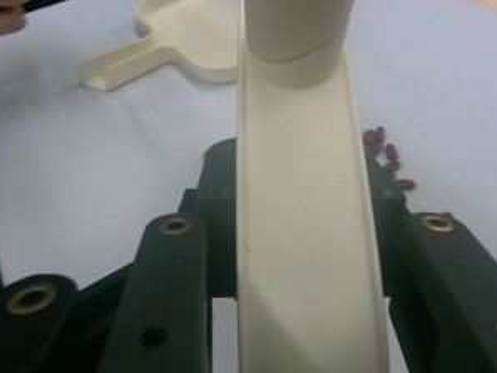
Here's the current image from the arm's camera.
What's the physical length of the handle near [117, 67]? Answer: About 0.084 m.
